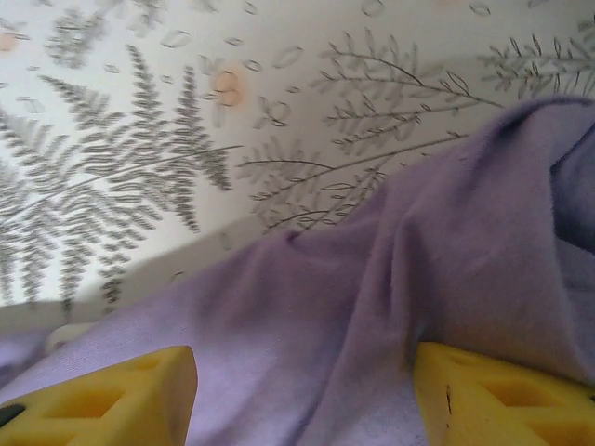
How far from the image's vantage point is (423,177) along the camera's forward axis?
0.11 metres

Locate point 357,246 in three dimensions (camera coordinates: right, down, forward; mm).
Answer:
(17, 7, 110)

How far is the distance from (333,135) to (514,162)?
2.12 inches

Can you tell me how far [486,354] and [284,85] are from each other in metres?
0.10

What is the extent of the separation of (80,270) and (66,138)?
5.4 centimetres

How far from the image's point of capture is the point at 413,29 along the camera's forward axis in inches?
4.53

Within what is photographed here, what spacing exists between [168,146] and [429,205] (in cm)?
9.5

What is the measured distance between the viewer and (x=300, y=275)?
111 millimetres

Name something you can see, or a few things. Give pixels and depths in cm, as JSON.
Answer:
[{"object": "rumpled cloth", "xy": [390, 297], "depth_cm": 9.8}]

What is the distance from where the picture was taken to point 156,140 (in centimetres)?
13.6

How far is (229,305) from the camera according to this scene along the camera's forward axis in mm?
114

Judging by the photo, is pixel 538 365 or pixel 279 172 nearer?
pixel 538 365

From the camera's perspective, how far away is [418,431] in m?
0.10

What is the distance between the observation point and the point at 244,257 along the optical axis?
4.72 inches

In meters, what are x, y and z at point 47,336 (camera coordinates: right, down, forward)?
(-0.098, 0.044, 0.139)

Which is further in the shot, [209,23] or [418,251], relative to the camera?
[209,23]

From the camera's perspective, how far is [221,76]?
0.13m

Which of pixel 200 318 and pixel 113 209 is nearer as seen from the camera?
pixel 200 318
